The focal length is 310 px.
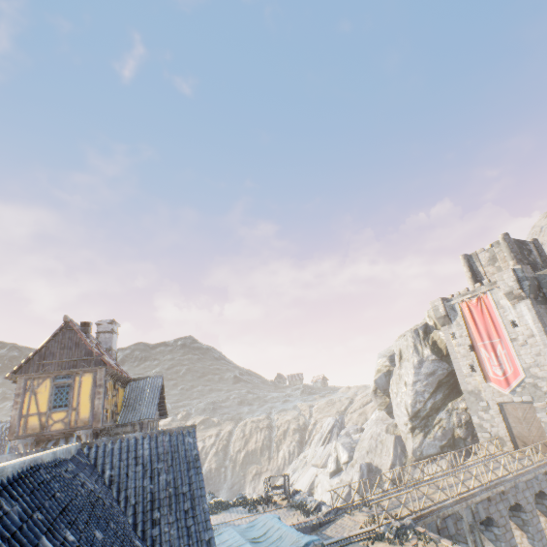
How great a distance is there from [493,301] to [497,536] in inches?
707

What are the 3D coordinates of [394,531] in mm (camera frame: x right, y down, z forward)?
(5927, 12610, 14704)

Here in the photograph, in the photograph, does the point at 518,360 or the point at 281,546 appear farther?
the point at 518,360

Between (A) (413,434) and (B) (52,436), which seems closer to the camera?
(B) (52,436)

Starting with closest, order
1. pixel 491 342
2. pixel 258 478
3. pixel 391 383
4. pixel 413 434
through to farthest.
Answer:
1. pixel 491 342
2. pixel 413 434
3. pixel 391 383
4. pixel 258 478

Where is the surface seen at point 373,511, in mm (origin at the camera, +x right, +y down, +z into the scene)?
(5955, 14146, 17963)

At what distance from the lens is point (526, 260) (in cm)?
3190

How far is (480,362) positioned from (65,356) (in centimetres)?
3342

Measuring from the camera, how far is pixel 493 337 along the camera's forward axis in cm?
2768

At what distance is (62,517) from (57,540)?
0.59 metres

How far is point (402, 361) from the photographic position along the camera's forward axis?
39.9 meters

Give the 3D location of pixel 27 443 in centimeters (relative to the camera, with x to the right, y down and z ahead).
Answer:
(-1268, 887, 1651)

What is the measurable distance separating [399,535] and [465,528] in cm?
604

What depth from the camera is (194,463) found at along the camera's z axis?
8.85 meters

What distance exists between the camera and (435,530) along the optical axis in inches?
638

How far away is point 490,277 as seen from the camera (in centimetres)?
3323

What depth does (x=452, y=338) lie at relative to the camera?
1241 inches

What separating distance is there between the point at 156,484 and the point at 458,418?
111ft

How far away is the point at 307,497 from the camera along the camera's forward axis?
74.1 ft

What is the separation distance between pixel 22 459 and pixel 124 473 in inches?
214

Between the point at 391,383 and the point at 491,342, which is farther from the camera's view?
the point at 391,383

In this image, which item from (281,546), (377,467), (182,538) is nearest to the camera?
(182,538)

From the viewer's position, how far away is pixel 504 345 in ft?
87.8
